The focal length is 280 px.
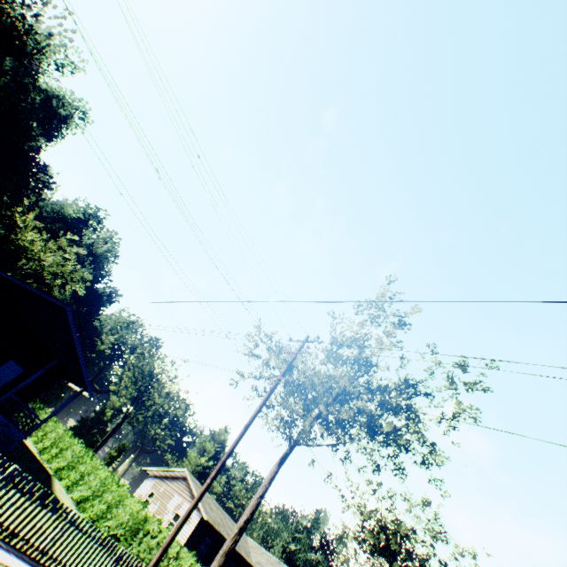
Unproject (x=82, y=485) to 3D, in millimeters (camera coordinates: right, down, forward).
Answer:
(-13902, 14025, 19641)

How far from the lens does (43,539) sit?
8.36 meters

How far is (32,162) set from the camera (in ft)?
152

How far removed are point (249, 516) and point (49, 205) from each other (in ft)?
277

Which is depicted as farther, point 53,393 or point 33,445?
point 53,393

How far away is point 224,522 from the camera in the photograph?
101 feet

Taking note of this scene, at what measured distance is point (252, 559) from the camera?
3128 cm

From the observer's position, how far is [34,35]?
39.0 meters

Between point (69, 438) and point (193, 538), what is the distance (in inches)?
570

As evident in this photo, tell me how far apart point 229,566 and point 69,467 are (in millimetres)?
21785

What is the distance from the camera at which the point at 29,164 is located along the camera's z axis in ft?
148

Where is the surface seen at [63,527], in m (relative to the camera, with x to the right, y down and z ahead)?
(-6.77, 7.51, 8.72)

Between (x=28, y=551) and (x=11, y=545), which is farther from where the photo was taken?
(x=28, y=551)

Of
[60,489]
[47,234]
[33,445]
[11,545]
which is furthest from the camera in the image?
[47,234]

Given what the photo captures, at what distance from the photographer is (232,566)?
96.0ft

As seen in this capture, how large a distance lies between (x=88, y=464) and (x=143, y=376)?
41.5 m

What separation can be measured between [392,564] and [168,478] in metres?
31.7

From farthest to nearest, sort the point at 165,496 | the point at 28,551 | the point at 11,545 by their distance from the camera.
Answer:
the point at 165,496 > the point at 28,551 > the point at 11,545

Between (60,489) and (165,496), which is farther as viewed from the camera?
(165,496)

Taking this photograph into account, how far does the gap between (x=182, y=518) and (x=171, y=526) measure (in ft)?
194

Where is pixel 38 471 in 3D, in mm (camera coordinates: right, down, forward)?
(-16053, 12337, 18578)

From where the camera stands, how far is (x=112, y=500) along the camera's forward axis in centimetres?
1784

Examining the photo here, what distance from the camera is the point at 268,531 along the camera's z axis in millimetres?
70500
